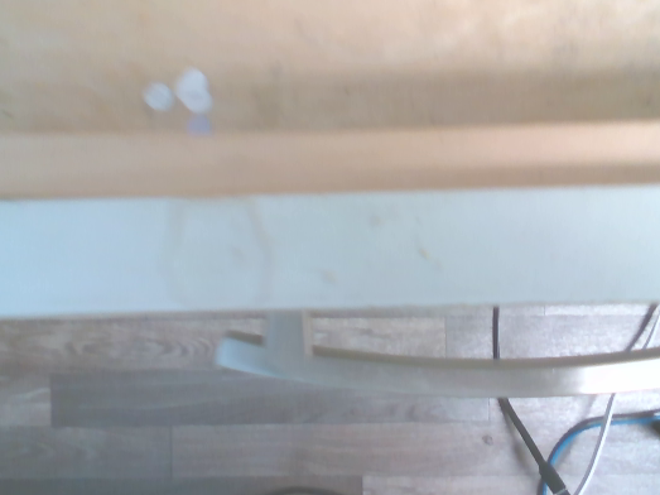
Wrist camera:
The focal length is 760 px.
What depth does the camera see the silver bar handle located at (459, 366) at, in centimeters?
17.8 centimeters, roughly.
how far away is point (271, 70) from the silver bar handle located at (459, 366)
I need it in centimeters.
Around 10.3 centimeters.
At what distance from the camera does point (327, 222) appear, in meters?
It's about 0.122 meters away.
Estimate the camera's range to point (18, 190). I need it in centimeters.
That's 13.2 centimeters.
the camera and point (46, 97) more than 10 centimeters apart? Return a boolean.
true
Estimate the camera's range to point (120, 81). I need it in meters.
0.224 meters.
